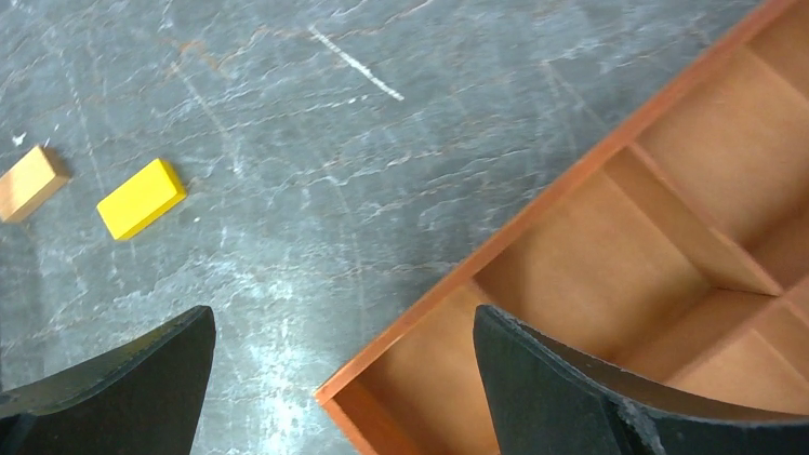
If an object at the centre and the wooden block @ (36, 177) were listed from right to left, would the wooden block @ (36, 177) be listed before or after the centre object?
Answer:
after
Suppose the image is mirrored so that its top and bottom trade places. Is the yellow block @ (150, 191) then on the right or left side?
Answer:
left
